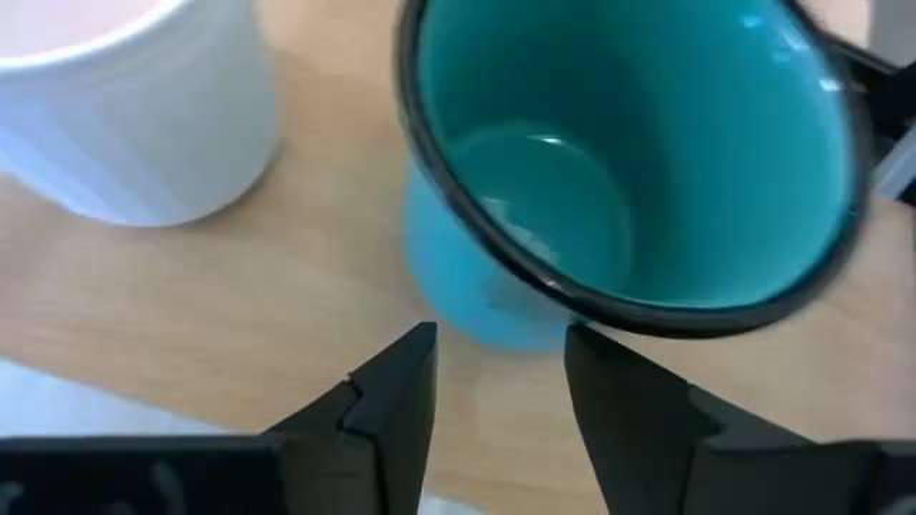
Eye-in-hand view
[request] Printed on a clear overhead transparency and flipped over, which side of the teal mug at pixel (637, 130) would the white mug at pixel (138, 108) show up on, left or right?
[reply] right
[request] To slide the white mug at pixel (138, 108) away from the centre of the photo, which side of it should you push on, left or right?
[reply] right
